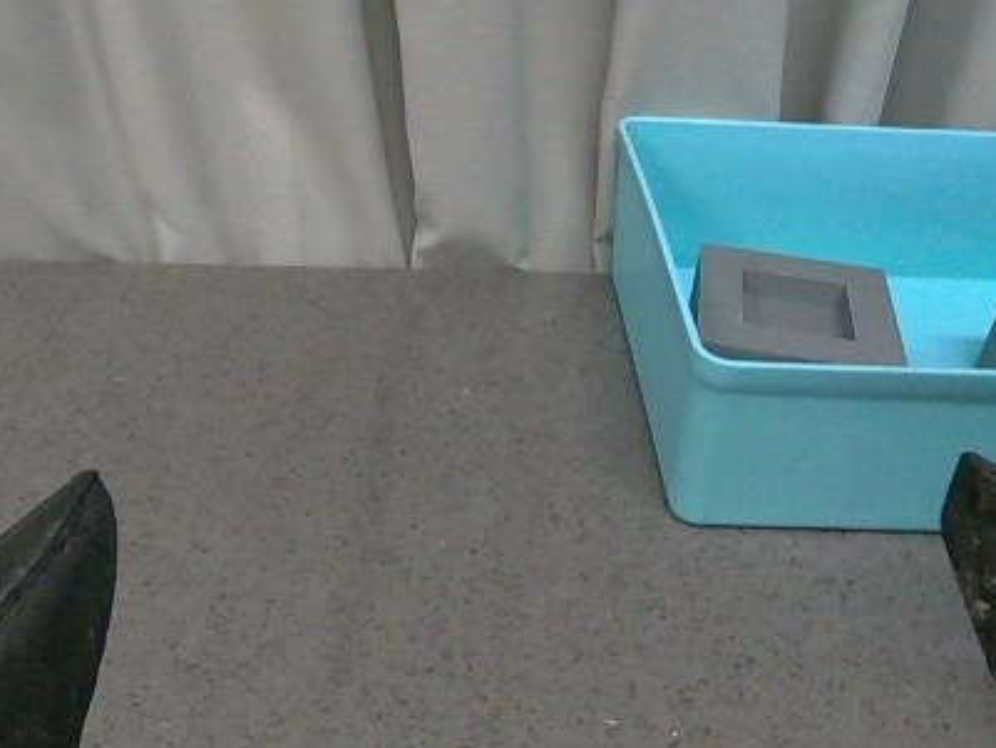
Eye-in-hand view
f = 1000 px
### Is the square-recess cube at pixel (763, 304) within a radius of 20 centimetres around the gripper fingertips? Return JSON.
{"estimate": false}

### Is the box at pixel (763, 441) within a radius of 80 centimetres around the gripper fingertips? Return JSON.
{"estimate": true}

